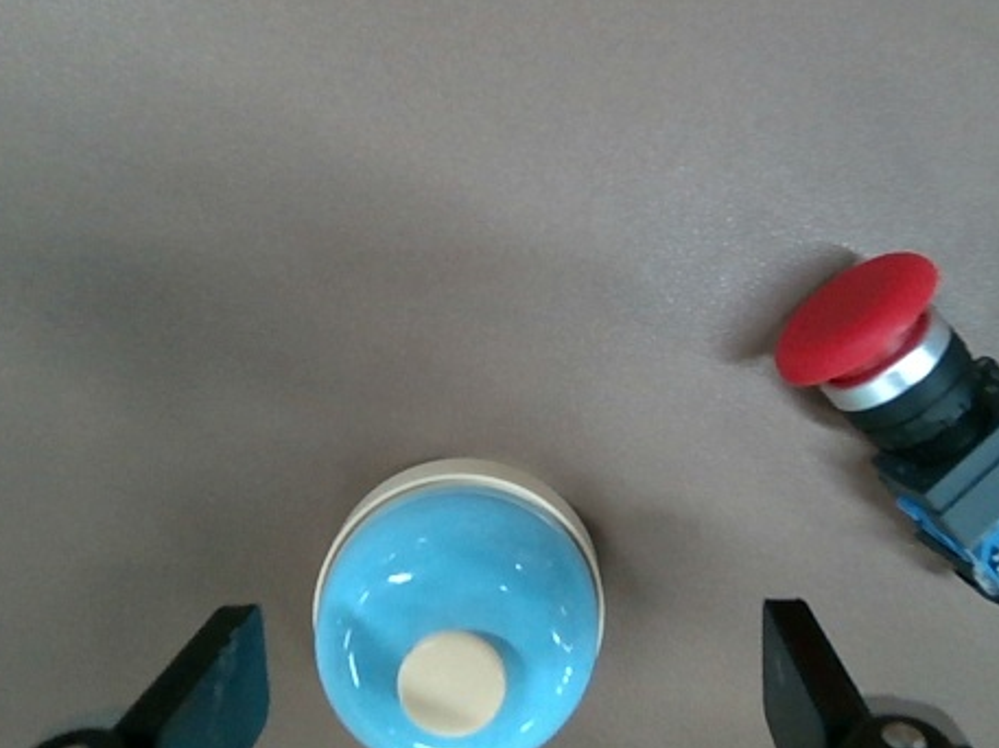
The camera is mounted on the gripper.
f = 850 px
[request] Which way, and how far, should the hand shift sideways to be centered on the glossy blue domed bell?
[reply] left 0.9 cm
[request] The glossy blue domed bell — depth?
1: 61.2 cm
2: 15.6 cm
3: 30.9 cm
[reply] 2
